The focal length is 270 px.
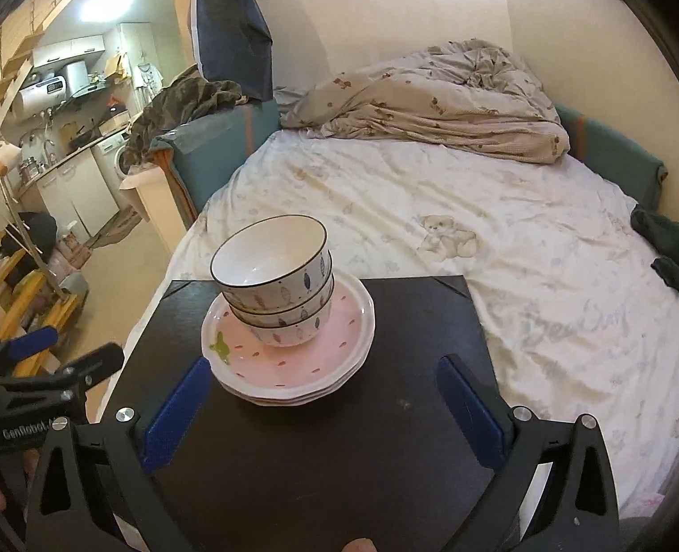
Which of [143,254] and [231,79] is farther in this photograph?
[143,254]

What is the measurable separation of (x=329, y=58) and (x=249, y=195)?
4.075 ft

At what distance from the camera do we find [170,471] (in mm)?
197

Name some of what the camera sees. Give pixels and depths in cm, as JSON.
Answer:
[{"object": "white sheet", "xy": [468, 205], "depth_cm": 50.2}, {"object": "rumpled blanket", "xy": [423, 102], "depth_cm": 86.2}, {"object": "nested bowls", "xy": [276, 285], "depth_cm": 21.2}]

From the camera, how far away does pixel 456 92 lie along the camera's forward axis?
32.07 inches

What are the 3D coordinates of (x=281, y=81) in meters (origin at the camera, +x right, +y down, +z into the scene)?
(-0.328, -1.161, 1.314)

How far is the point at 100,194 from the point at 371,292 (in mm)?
2729

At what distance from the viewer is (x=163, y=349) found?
0.323 m

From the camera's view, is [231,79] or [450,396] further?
[231,79]

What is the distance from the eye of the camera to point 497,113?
0.753 metres

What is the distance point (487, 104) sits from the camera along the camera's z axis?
0.775 m

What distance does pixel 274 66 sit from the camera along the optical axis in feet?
4.105

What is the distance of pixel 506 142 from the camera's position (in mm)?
742

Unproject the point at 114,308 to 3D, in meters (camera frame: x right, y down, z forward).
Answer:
(-1.160, 0.170, 1.062)

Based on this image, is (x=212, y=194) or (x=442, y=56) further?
(x=442, y=56)

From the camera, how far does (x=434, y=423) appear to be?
0.769ft

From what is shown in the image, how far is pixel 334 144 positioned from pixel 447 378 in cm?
101.4

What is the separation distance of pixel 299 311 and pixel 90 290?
1.826m
